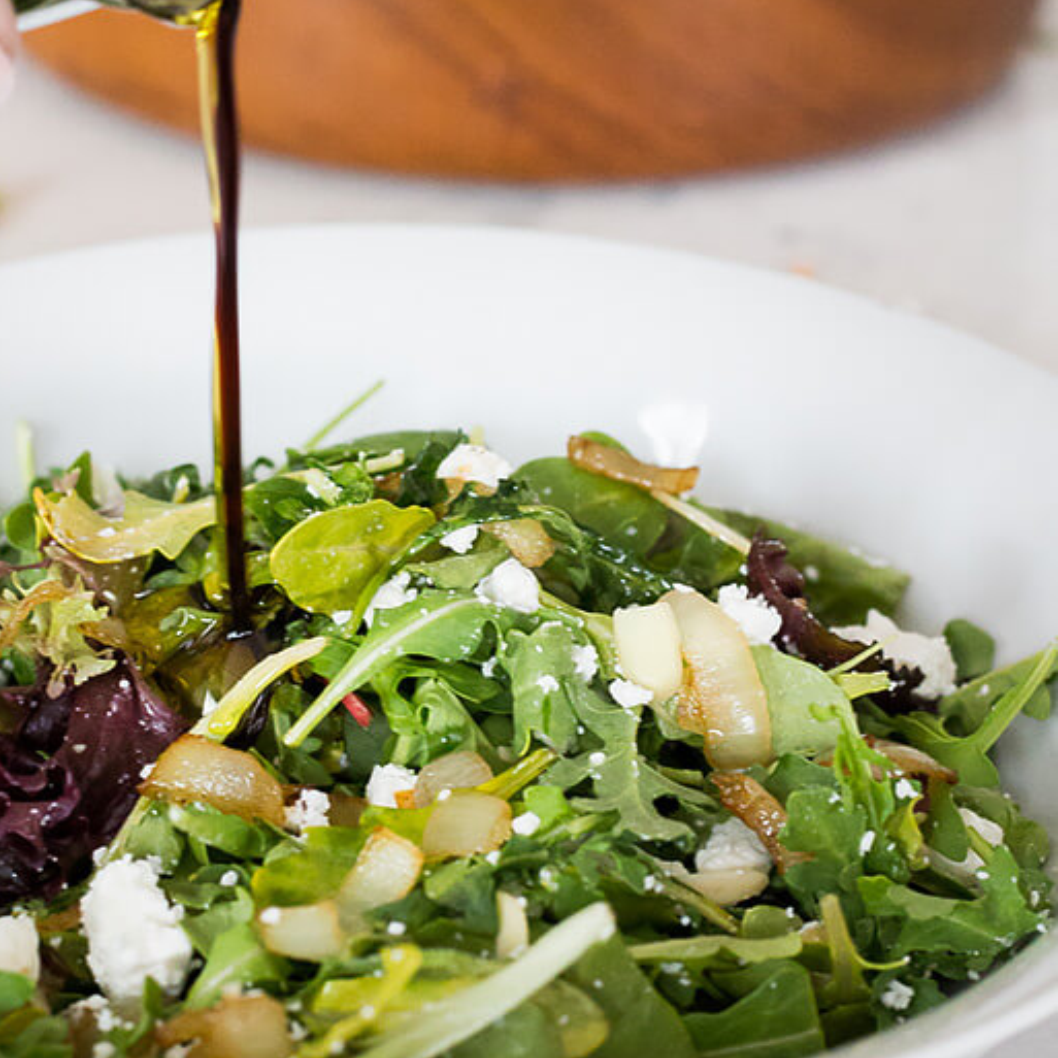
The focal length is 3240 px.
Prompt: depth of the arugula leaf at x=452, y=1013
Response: 0.498 m.

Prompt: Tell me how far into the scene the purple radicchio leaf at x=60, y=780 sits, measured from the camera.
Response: 0.567 m.

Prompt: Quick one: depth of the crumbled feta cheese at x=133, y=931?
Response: 0.525 m.

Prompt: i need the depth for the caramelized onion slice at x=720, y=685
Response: 0.568 m.

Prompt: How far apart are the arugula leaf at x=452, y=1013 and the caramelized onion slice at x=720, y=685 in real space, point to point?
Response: 0.095 m.

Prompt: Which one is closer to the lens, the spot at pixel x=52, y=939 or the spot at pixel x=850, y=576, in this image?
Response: The spot at pixel x=52, y=939.

